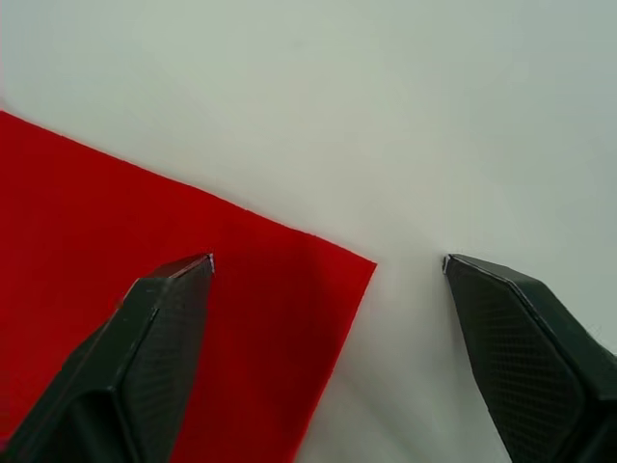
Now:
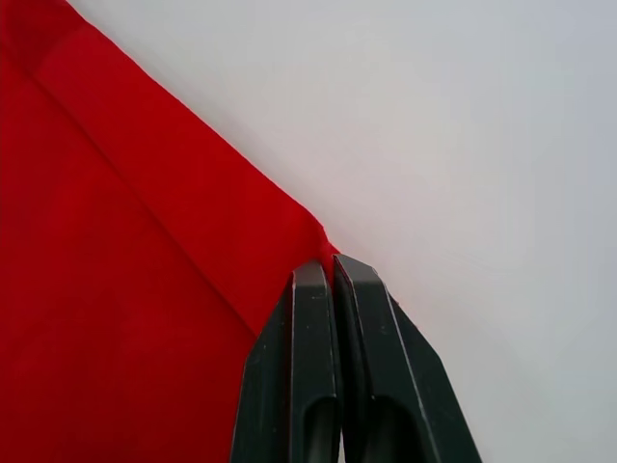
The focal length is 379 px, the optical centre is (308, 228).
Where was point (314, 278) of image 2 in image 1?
on the gripper
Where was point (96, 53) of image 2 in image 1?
out of view
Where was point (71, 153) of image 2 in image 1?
out of view
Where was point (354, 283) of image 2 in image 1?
on the gripper
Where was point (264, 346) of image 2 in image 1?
on the gripper
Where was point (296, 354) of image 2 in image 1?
on the gripper
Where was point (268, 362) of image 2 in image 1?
on the gripper
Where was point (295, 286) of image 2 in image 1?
on the gripper
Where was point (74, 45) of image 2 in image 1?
out of view
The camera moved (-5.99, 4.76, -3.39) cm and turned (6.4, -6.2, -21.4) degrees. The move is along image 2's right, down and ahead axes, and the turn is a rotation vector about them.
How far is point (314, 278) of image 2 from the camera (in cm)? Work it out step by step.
Same point in image 1: it moves with the camera, so can't triangulate
Depth ≈ 7.8 cm
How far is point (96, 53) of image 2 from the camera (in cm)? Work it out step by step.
Same point in image 1: out of view, so can't triangulate
Depth ≈ 16.8 cm
